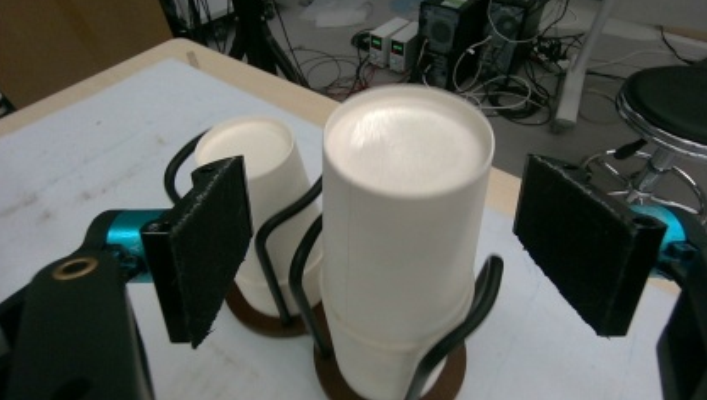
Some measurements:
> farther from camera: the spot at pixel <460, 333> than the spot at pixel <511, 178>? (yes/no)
no
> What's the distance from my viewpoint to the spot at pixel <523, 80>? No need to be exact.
1640 millimetres
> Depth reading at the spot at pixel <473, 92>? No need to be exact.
1601 millimetres
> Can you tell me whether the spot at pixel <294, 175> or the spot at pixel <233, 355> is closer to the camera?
the spot at pixel <294, 175>
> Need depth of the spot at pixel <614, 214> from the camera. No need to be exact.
76 millimetres
